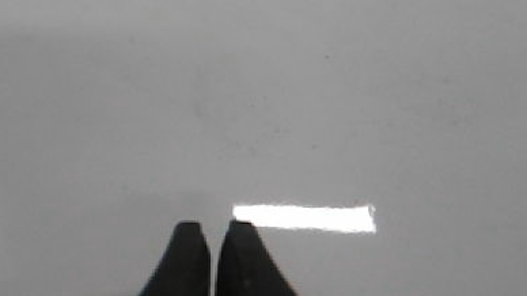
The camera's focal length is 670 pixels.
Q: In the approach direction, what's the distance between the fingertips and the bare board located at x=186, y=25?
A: approximately 6.2 cm
